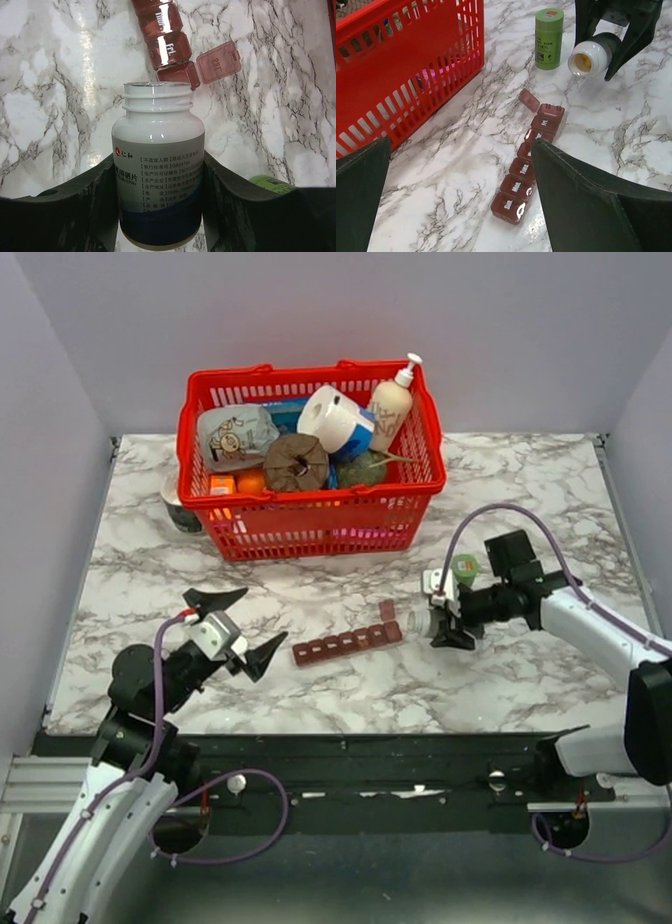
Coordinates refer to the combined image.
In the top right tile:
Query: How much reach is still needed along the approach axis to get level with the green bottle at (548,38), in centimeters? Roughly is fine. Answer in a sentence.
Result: The gripper's remaining advance to be level with the green bottle at (548,38) is 31 cm.
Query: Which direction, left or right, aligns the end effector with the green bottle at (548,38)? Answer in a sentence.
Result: Measured against the claw, the green bottle at (548,38) lies right.
